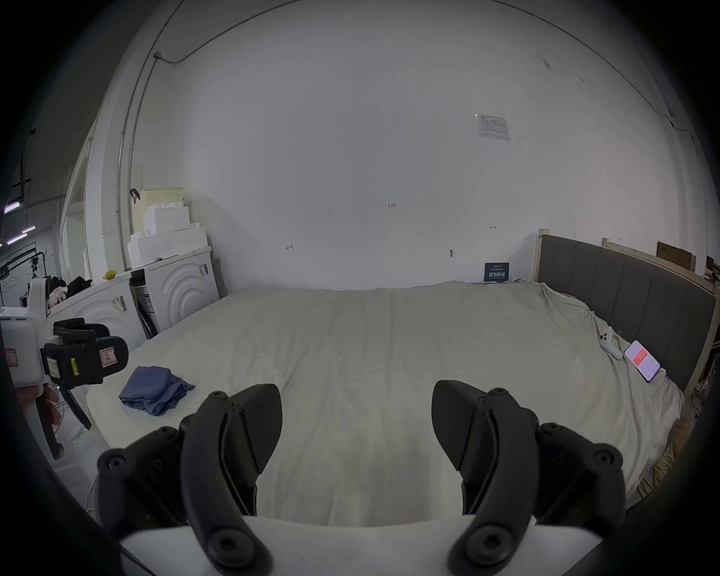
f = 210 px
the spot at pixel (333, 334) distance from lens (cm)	72.5
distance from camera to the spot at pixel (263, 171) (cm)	115.2
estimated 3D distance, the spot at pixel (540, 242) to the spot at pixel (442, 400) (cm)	141.7
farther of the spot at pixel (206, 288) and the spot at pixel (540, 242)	spot at pixel (206, 288)
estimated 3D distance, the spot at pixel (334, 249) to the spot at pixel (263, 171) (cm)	70.8
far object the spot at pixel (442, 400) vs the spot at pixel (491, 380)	spot at pixel (491, 380)
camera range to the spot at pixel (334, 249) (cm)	125.2
